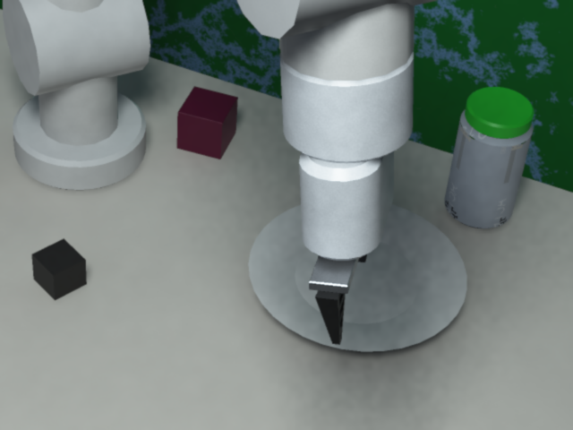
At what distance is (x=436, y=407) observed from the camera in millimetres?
1078

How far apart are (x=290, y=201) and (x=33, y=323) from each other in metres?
0.274

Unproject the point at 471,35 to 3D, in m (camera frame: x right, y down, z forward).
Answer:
(0.225, -0.218, 1.634)

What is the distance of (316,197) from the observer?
2.427 feet

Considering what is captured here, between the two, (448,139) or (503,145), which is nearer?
(503,145)

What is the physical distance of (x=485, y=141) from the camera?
1.170 m

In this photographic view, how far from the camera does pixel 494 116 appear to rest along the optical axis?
116.7 centimetres

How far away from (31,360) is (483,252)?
415mm

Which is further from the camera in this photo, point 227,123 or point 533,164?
point 533,164

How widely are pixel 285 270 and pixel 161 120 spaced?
24.3cm

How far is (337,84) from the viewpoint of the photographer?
70.5 centimetres

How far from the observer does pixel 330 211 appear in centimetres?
74.1

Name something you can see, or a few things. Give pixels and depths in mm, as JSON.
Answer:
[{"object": "jar", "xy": [489, 157], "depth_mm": 1178}, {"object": "plate", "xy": [382, 288], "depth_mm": 1168}]

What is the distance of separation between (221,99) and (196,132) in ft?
0.132

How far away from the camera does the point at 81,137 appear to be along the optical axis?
48.36 inches

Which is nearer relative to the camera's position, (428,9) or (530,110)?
(530,110)

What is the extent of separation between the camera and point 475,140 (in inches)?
46.20

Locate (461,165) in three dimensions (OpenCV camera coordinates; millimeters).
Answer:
(157, -44, 1202)
